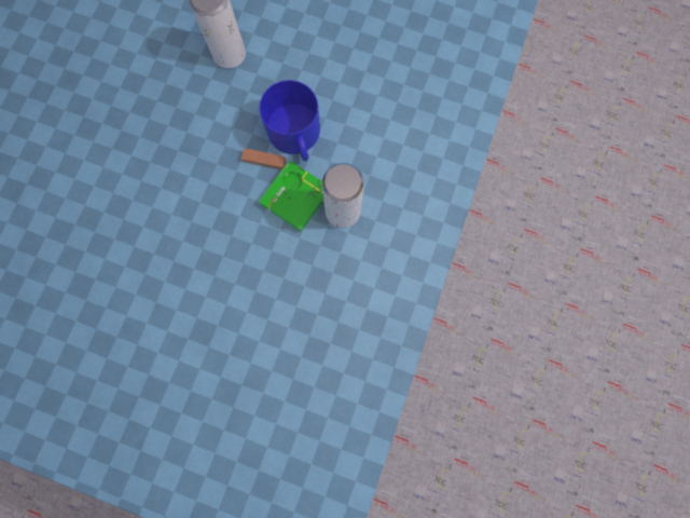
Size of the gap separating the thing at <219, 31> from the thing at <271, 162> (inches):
5.6
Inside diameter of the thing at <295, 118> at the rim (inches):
3.2
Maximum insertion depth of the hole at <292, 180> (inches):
0.4
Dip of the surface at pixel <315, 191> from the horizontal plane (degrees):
0
